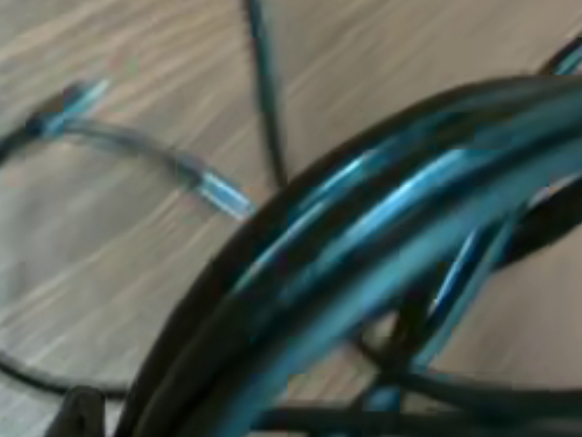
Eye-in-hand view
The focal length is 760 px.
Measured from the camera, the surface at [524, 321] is 477 mm away.
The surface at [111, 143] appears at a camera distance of 313 mm.
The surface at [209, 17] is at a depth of 352 mm.
